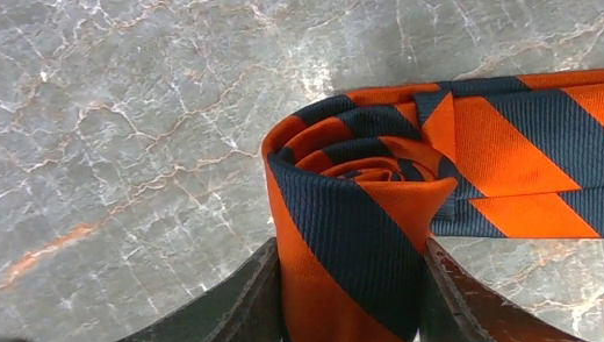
Please report the distance between the lens and point (527,158). Report lengths in centimetres.

I'd say 16.1cm.

Checking: how far is point (266,211) from my camera right now? Report lengths in centimetres.

Roughly 20.0cm.

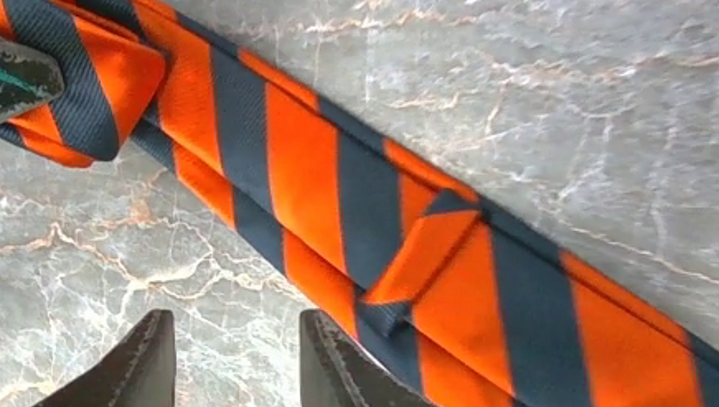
Please report the distance between the lens and point (73,15). Report lengths in centimetres.

I'd say 20.4cm.

Checking: how far is point (515,35) from my camera right now? Report lengths in centimetres.

Roughly 21.3cm.

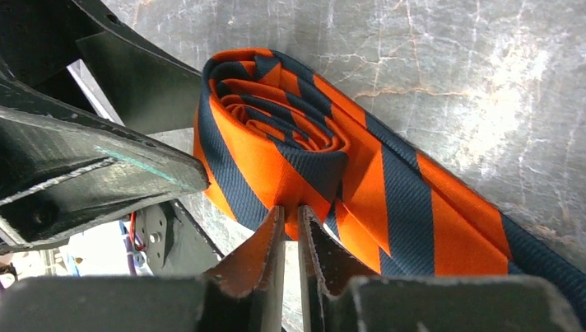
Please report the distance between the lens and point (373,214). Report lengths in centimetres.

I'd say 14.0cm.

Checking: how far is point (117,100) from my camera right now? Report lengths in centimetres.

Roughly 19.8cm.

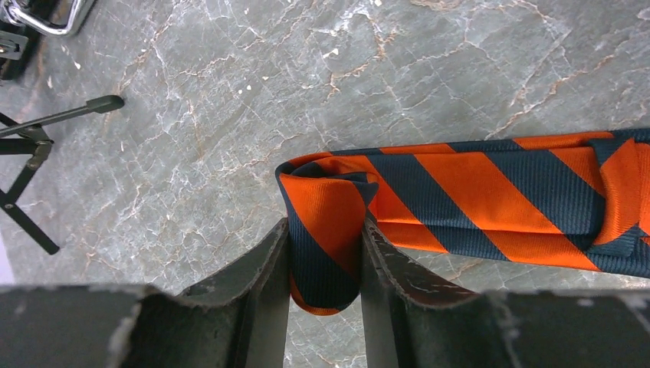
Please report the distance between the lens and point (296,190). Report lengths in centimetres.

I'd say 11.7cm.

Checking: how far is point (317,60) from my camera right now? Report lengths in centimetres.

Roughly 18.2cm.

